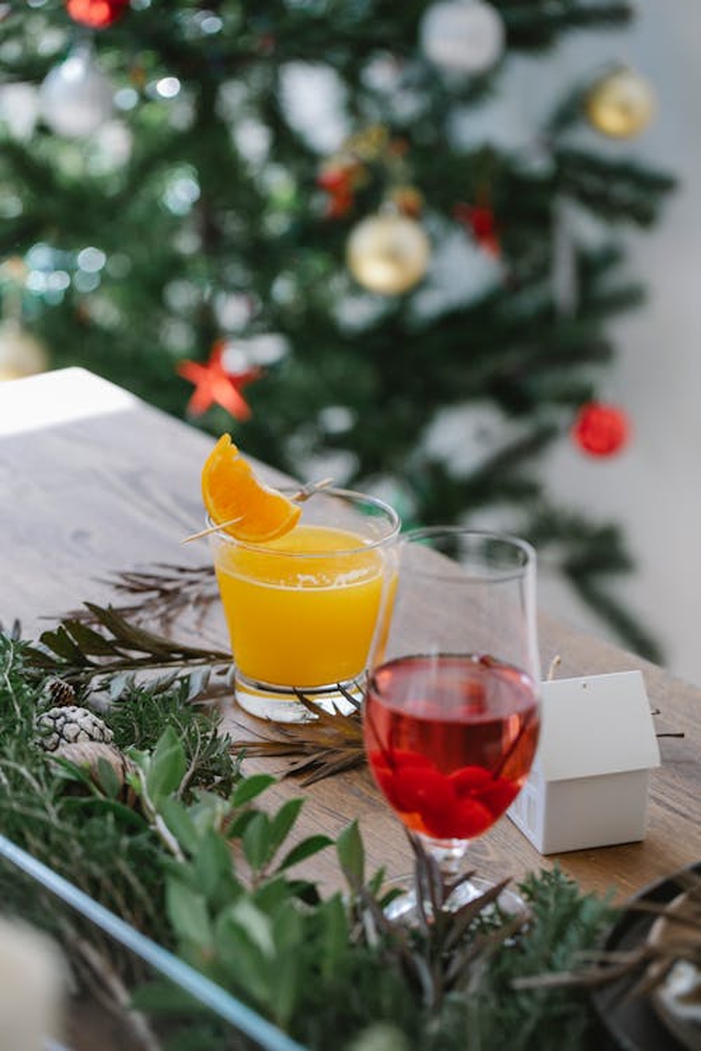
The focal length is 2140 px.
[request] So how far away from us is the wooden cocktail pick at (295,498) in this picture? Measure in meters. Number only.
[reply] 1.010
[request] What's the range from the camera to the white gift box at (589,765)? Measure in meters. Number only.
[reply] 0.888
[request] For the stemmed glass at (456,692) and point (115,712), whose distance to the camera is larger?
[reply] point (115,712)
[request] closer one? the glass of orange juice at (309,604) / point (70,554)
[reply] glass of orange juice at (309,604)
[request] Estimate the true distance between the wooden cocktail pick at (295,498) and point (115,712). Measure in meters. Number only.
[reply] 0.137
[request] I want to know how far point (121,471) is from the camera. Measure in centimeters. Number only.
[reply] 129.0
